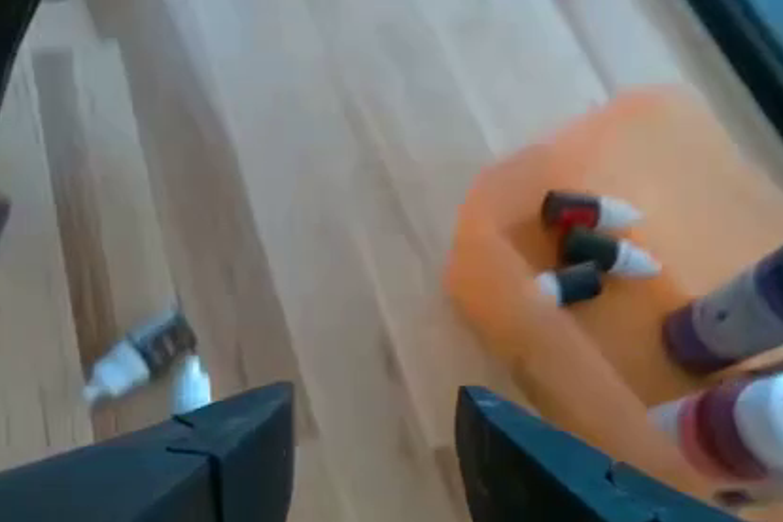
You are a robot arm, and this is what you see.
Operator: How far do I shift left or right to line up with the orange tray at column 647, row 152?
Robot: My estimate is 14.3 centimeters right.
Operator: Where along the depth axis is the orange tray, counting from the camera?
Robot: It's 29.2 centimeters away.
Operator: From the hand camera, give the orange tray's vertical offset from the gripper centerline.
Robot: That's 2.0 centimeters up, gripper frame.
